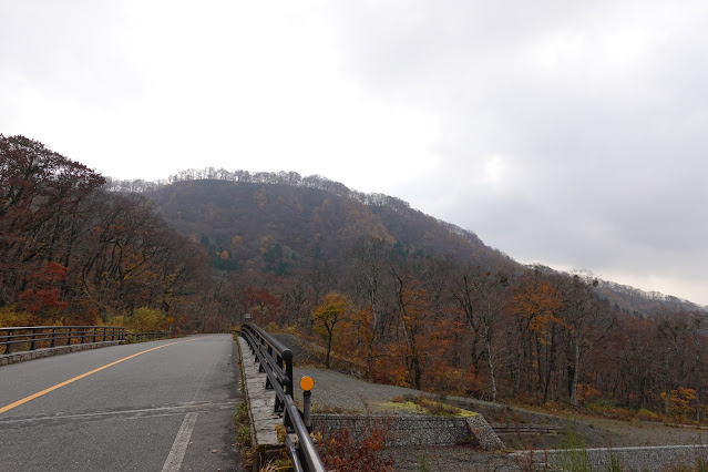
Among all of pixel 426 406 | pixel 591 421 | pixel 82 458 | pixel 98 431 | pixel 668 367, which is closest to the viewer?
pixel 82 458

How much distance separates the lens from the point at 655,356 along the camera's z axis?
47.2m

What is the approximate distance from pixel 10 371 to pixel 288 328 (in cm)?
4159

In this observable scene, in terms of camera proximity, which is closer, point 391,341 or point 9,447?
point 9,447

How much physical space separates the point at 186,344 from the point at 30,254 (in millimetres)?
14341

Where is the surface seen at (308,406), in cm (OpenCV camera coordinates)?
(-52, 193, 433)

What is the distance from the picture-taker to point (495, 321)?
35.3 metres

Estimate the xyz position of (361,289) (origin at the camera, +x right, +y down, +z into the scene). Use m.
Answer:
(0.92, 6.35, 45.16)

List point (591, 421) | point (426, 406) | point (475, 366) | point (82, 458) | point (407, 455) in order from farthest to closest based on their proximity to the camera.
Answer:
point (475, 366), point (591, 421), point (426, 406), point (407, 455), point (82, 458)

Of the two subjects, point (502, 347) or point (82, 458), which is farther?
point (502, 347)

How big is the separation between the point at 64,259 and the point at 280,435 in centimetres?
3783

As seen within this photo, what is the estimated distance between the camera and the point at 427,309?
3522 centimetres

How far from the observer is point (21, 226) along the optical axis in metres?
24.9

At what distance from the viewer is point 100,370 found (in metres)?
10.2

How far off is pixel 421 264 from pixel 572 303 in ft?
69.8

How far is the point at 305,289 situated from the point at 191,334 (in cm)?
1927

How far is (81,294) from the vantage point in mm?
35062

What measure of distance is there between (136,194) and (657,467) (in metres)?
51.0

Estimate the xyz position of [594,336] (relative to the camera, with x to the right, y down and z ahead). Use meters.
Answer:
(28.86, 12.04, 45.84)

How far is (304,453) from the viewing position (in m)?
3.08

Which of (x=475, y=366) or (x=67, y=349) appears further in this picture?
(x=475, y=366)

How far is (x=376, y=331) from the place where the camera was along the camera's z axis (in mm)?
35719

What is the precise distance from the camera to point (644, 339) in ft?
165
